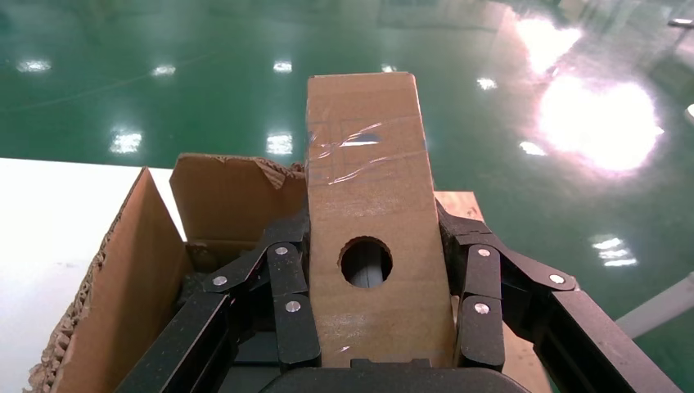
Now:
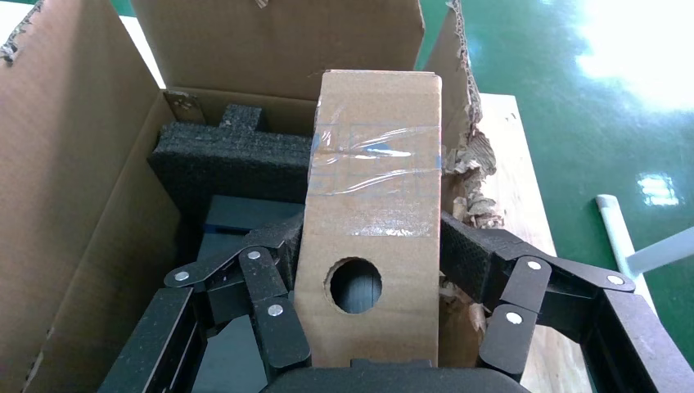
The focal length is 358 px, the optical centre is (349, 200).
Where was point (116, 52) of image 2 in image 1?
[158, 229]
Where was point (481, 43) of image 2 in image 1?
[436, 140]
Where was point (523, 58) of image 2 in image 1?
[474, 156]
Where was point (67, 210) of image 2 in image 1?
[120, 376]
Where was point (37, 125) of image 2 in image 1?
[110, 311]
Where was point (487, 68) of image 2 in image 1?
[444, 165]
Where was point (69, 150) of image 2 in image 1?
[125, 322]
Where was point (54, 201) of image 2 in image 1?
[113, 372]
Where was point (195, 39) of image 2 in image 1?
[219, 209]
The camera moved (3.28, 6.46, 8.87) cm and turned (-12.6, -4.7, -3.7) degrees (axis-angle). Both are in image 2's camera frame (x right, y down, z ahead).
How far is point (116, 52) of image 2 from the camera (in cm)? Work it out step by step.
Same point in image 1: (158, 229)
Lens distortion: small
With the camera's turn undone = (158, 229) rotated by (12.6, 4.7, 3.7) degrees = (194, 139)
Parallax in y = 139 - 52 = 87 px
Pixels from centre = 139 - 200 = -61 px
Depth = (focal length × move down - pixels from centre × move ahead) / parallax = (358 × 6.46 - (-61) × 8.87) / 87 = (2312.68 - (-541.07)) / 87 = 2853.75 / 87 = 32.8 cm
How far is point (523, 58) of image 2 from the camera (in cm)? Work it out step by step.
Same point in image 1: (474, 156)
Lens distortion: small
With the camera's turn undone = (474, 156) rotated by (12.6, 4.7, 3.7) degrees = (521, 80)
Parallax in y = 80 - 58 = 22 px
Pixels from centre = 80 - 200 = -120 px
Depth = (focal length × move down - pixels from centre × move ahead) / parallax = (358 × 6.46 - (-120) × 8.87) / 22 = (2312.68 - (-1064.4)) / 22 = 3377.08 / 22 = 153.5 cm
